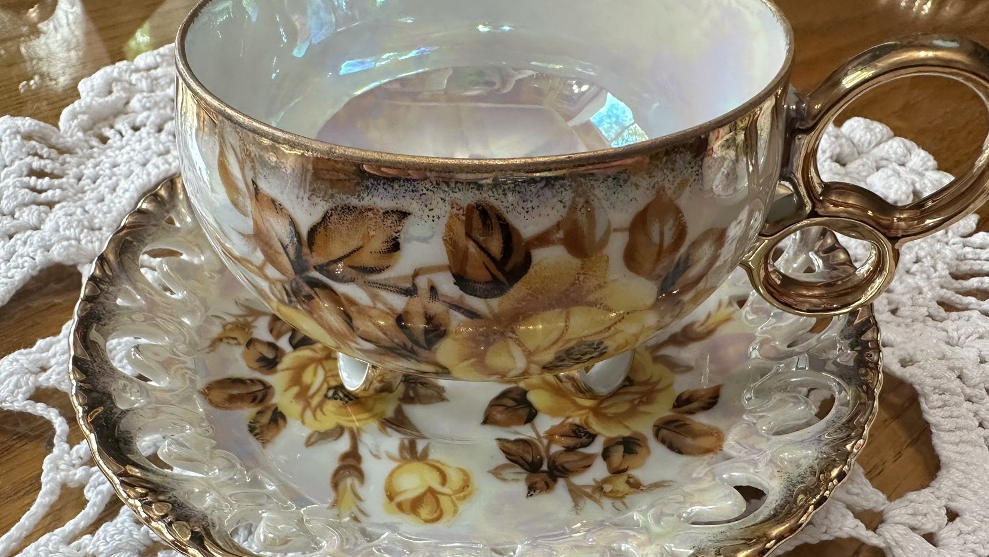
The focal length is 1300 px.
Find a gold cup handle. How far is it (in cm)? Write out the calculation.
Pixel: (864, 201)
Endpoints: (775, 305), (986, 49)
Span in pixels = sqrt((986 - 775)^2 + (305 - 49)^2) = 332 px
True span: about 5.2 cm
Depth = focal length * true span / span in pixels = 1300 * 5.2 / 332 = 20.4 cm
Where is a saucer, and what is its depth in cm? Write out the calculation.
Pixel: (458, 447)
Endpoints: (84, 425), (842, 477)
Span in pixels = sqrt((842 - 84)^2 + (477 - 425)^2) = 760 px
True span: about 11.8 cm
Depth = focal length * true span / span in pixels = 1300 * 11.8 / 760 = 20.2 cm
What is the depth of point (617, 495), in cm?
19.7
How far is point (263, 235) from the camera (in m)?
0.186
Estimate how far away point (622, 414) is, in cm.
21.2
